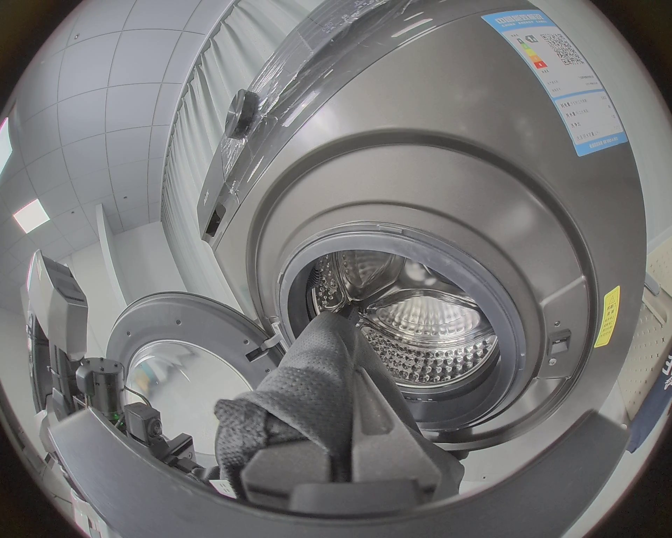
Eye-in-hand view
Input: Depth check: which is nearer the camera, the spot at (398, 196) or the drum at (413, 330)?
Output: That would be the spot at (398, 196).
